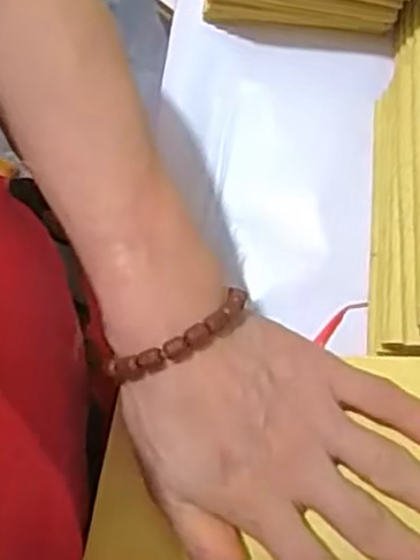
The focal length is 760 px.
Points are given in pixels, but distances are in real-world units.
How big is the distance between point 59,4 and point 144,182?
0.078 meters

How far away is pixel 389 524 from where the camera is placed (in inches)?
11.66

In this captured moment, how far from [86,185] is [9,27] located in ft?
0.222

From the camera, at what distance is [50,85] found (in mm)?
290

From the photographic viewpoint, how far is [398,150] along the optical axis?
0.402 meters

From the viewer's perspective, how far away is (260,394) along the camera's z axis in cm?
30.3

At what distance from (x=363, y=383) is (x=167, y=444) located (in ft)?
0.267

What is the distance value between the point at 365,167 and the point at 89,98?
0.811 feet

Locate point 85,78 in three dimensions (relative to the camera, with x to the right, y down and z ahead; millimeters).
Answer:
(-48, -79, 292)

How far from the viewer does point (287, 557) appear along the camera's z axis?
29.9 cm

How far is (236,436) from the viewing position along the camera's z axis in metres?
0.296

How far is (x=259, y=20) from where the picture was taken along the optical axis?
465mm

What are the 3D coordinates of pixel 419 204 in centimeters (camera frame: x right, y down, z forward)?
(10.4, -3.8, 36.9)

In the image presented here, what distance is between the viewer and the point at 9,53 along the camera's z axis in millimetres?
288

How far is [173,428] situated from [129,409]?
19 mm

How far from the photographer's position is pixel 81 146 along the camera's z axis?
0.291 metres

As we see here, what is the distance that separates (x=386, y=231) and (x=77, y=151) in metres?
0.189

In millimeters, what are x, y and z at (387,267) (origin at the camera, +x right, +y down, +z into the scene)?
(94, -7, 398)
